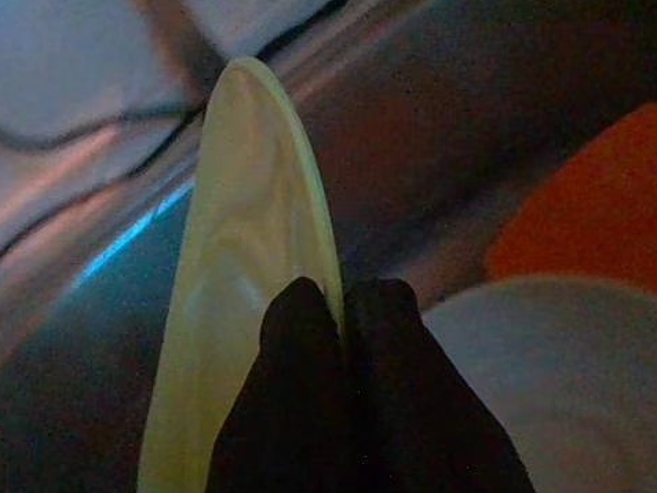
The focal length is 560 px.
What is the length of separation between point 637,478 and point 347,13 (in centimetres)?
34.4

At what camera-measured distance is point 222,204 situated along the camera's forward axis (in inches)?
7.70

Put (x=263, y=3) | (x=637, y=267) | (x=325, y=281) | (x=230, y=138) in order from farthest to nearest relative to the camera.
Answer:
1. (x=263, y=3)
2. (x=637, y=267)
3. (x=230, y=138)
4. (x=325, y=281)

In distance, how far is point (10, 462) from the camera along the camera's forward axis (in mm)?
251

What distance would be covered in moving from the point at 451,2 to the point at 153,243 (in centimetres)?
24.7

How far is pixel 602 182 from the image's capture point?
346 mm

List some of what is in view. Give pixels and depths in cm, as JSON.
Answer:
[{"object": "pale green plate", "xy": [243, 281], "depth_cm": 17.3}]

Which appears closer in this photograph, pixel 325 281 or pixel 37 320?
pixel 325 281

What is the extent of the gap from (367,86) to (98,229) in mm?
197

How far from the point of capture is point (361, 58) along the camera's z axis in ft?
1.191

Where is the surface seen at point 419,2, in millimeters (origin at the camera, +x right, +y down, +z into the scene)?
(59, -160, 373)

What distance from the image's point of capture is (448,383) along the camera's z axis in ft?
0.223

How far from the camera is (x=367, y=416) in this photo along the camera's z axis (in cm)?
7.0

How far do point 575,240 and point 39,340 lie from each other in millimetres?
310

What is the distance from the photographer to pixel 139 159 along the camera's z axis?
0.391m

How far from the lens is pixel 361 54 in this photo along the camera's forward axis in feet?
1.191

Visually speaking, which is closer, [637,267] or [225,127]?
[225,127]

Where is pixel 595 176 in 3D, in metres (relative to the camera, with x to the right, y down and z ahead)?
(0.164, -0.043, 0.353)
